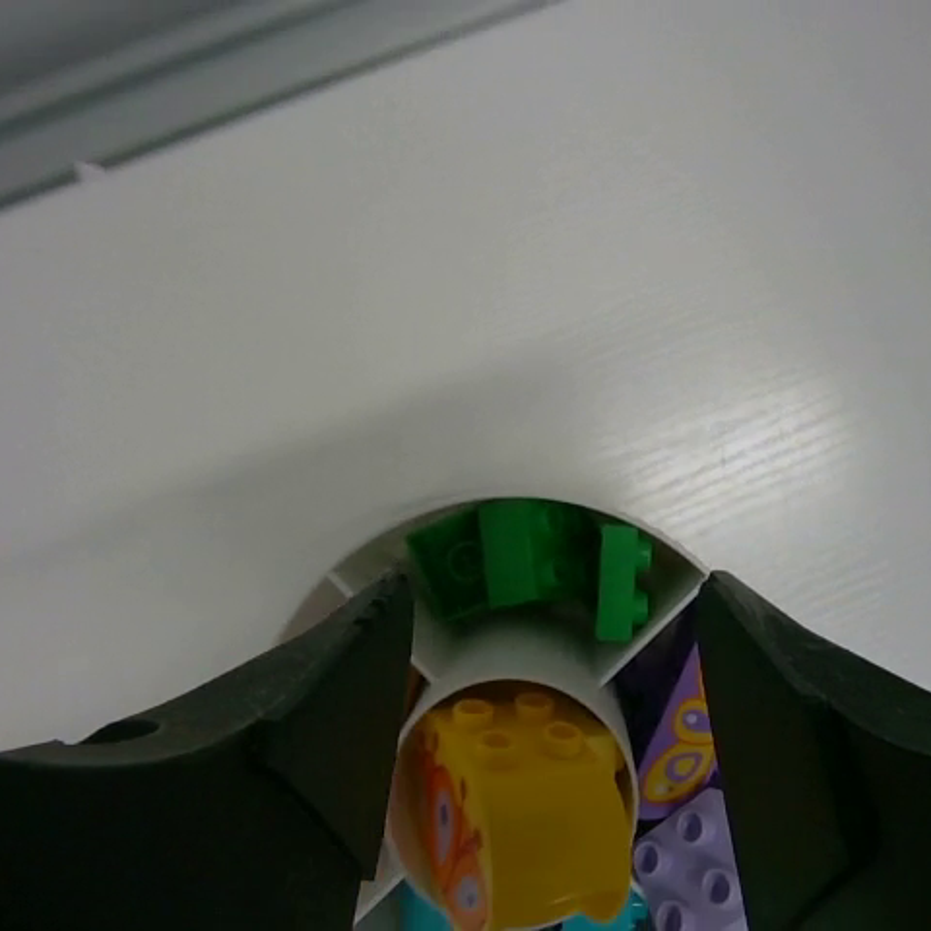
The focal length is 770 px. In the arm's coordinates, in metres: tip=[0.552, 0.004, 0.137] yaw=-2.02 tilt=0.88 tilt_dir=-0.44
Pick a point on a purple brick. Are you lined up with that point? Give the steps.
Purple brick: at (681, 862)
Where the gripper would land if it went straight down: (557, 560)
Offset right in the image ≈ 0.032 m
Offset up in the image ≈ -0.078 m
Image right, in the arm's axes = (cos(yaw), sin(yaw)) = (cos(-2.02), sin(-2.02)) = (-0.434, -0.901)
Image up, in the arm's axes = (-sin(yaw), cos(yaw)) = (0.901, -0.434)
Move = offset right × image right + offset up × image up = 0.032 × (-0.434, -0.901) + (-0.078) × (0.901, -0.434) = (-0.084, 0.005) m
Target = tip + move = (0.552, 0.004) + (-0.084, 0.005) = (0.468, 0.009) m
Length of the move = √((-0.084)² + 0.005²) = 0.084 m
Lined up (within 0.02 m)? 0.084 ≥ 0.02, so no
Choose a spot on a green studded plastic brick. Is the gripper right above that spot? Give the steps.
Green studded plastic brick: at (625, 557)
Where the gripper would land if it went straight down: (557, 560)
Offset right in the image ≈ 0.018 m
Offset up in the image ≈ 0.002 m
Image right, in the arm's axes = (cos(yaw), sin(yaw)) = (cos(-2.02), sin(-2.02)) = (-0.434, -0.901)
Image up, in the arm's axes = (-sin(yaw), cos(yaw)) = (0.901, -0.434)
Move = offset right × image right + offset up × image up = 0.018 × (-0.434, -0.901) + 0.002 × (0.901, -0.434) = (-0.006, -0.017) m
Target = tip + move = (0.552, 0.004) + (-0.006, -0.017) = (0.546, -0.013) m
Length of the move = √((-0.006)² + (-0.017)²) = 0.018 m
Lined up (within 0.02 m)? 0.018 < 0.02, so yes
